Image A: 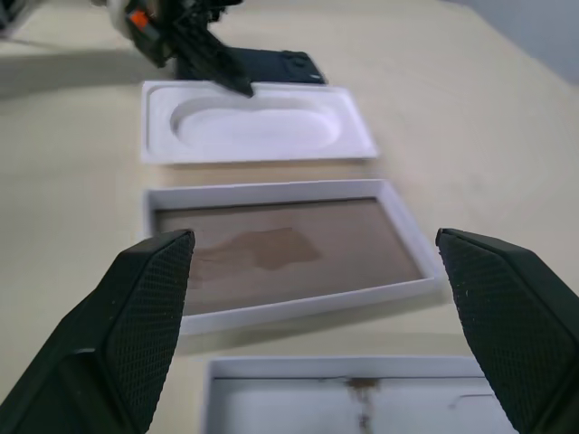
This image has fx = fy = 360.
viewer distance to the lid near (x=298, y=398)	17 cm.
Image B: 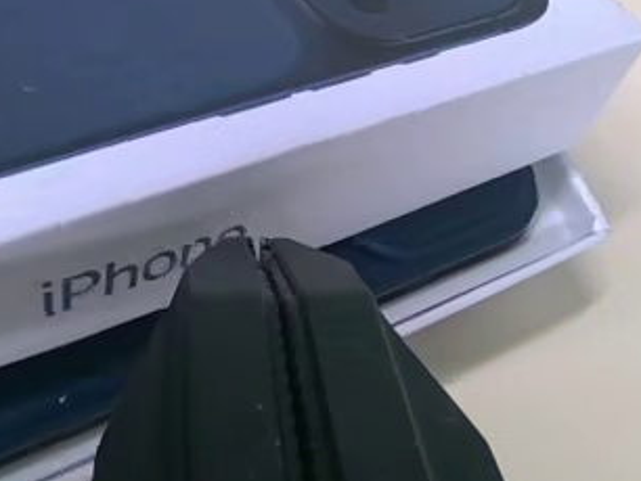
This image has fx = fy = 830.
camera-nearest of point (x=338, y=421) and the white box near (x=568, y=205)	Point (x=338, y=421).
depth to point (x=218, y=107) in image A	32 cm.
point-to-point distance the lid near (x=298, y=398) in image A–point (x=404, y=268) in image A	11 cm.
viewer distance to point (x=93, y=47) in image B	11 cm.
